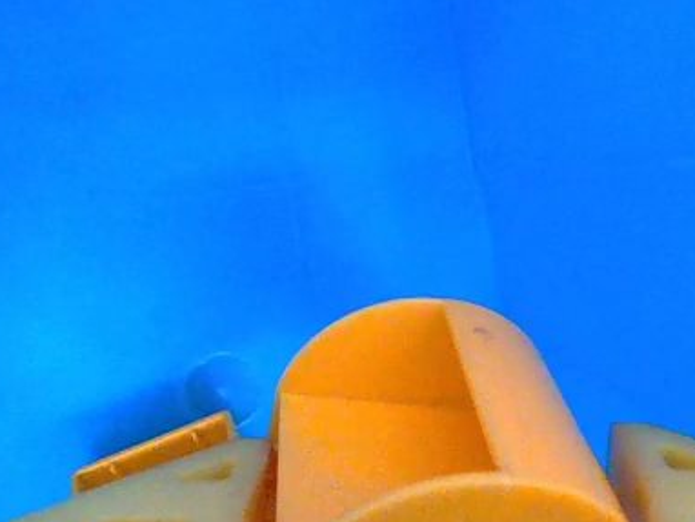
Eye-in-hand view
The distance between the lens and point (93, 333) is 15.4 cm.
Measured from the camera, point (350, 190) is 15.9 cm away.
The z-distance from the camera to point (341, 17) is 15.6 cm.
